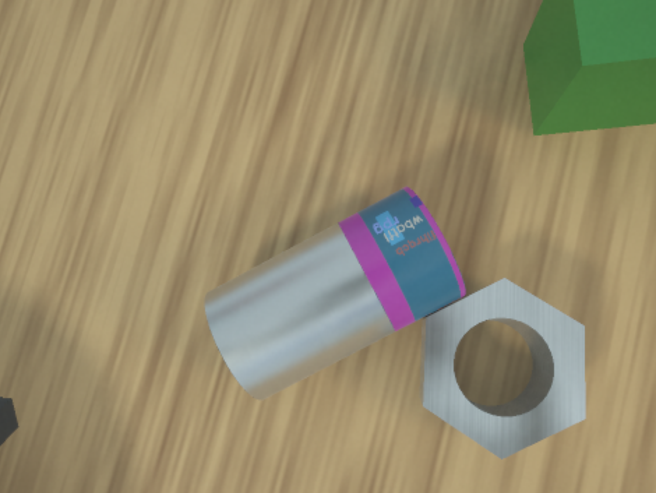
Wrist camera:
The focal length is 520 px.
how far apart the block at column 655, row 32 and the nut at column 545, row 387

Approx. 8.5 centimeters

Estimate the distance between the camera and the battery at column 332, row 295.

Approx. 12.3 centimeters

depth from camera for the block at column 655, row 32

Approx. 11.6 centimeters

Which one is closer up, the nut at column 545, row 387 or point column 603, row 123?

The nut at column 545, row 387

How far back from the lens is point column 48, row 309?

Approx. 16.7 centimeters

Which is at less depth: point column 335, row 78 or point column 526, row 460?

Point column 526, row 460

